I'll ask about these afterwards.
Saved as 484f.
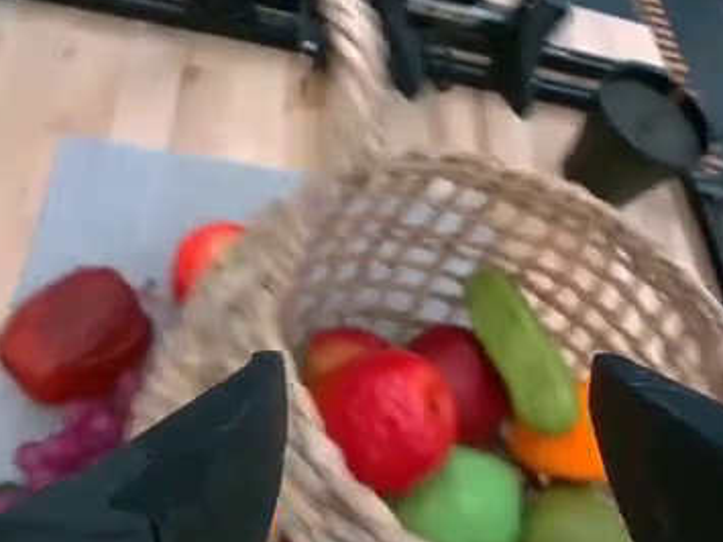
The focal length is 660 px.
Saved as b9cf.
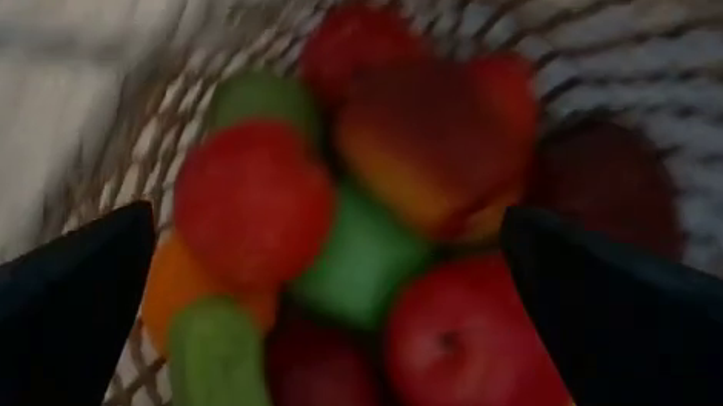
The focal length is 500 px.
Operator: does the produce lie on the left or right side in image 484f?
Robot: Right.
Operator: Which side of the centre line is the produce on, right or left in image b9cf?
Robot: Left.
